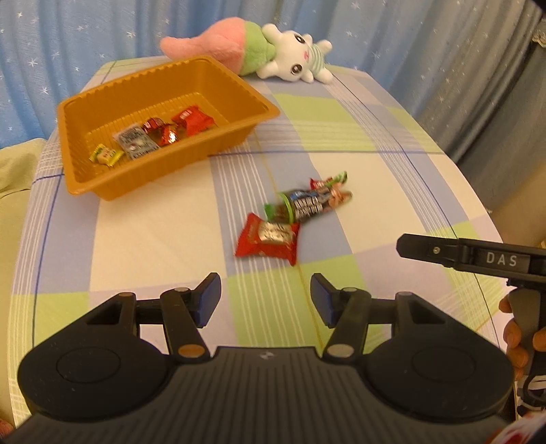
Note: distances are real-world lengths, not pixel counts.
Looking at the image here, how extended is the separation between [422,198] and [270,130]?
0.29 m

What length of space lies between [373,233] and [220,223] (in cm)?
19.7

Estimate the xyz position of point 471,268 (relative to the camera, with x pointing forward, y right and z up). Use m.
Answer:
(0.123, 0.133, -0.034)

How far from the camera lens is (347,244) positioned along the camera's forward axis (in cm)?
30.0

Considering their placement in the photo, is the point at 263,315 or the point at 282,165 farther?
the point at 282,165

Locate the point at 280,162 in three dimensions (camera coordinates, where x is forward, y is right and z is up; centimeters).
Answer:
(36.2, 2.0, 7.8)

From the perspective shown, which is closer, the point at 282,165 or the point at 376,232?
the point at 376,232

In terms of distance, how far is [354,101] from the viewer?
0.53 metres

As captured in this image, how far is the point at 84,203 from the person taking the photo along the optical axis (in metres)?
0.26

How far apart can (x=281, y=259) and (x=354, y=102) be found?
0.45 meters

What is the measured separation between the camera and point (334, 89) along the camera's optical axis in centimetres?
55.4

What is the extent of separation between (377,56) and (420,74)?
195 millimetres

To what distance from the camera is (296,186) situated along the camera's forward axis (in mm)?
340

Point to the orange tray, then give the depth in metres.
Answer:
[78, 171], 0.228 metres

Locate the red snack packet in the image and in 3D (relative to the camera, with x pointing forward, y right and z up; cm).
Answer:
(270, 238), at (25.0, 0.3, -2.1)

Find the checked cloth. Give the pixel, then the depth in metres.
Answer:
[392,191], 0.374 metres

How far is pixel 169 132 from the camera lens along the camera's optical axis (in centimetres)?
32.5

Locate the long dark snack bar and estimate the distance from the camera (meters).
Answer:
(309,203), 0.291 meters

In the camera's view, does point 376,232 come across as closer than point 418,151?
Yes

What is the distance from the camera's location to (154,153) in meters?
0.24

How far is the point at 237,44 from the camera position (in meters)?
0.40
